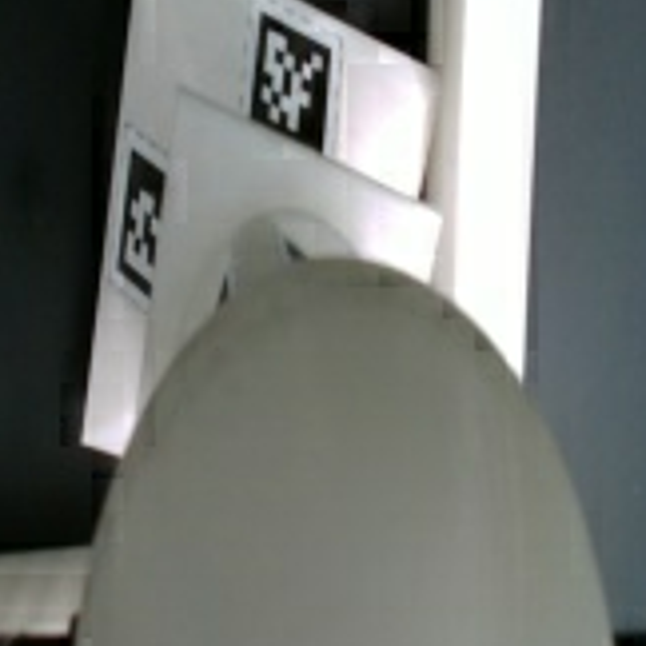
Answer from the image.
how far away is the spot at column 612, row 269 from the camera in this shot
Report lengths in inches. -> It's 8.7 inches away.
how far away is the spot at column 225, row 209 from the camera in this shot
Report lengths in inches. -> It's 5.6 inches away.
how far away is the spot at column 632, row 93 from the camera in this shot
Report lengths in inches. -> It's 8.4 inches away.
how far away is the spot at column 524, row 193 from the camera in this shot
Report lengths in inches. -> It's 7.0 inches away.
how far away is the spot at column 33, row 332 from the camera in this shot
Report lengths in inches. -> It's 7.6 inches away.
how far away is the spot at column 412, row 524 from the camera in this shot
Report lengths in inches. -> It's 2.7 inches away.
